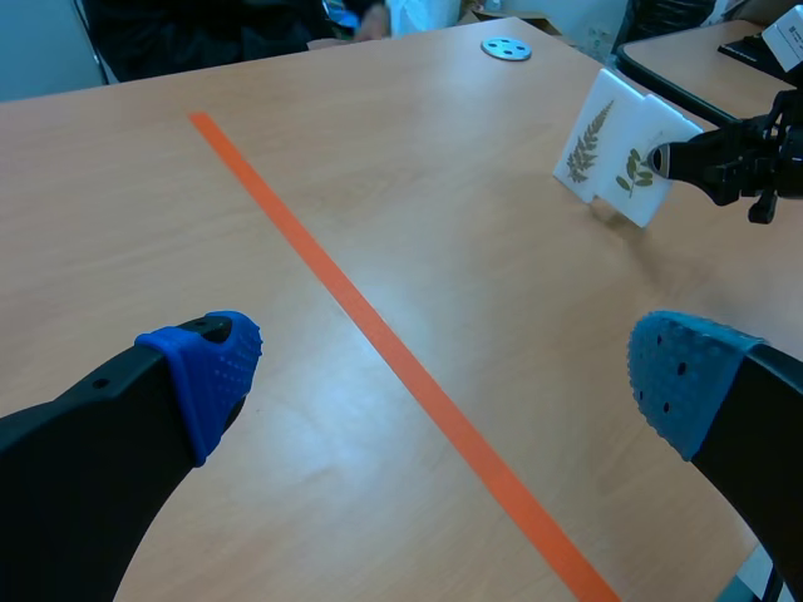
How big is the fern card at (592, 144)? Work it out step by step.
Real size ≈ 10.4 cm
Edge pixels: (570, 189), (623, 83)
Size in the image = √((623 − 570)² + (189 − 83)²) = 119 px
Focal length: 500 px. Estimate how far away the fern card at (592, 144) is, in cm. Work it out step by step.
Distance = focal length × real size ÷ size in the image = 500 × 10.4 ÷ 119 = 43.7 cm
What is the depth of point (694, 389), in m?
0.089
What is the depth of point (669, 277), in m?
0.427
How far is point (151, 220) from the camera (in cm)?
39.4
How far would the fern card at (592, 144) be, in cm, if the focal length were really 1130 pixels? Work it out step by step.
Distance = focal length × real size ÷ size in the image = 1130 × 10.4 ÷ 119 = 98.8 cm
